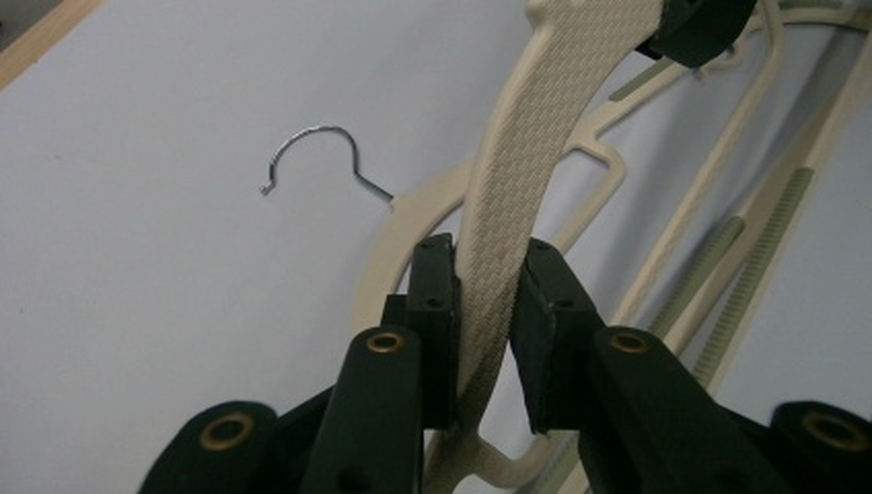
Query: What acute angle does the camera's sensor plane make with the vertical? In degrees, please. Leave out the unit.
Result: 63
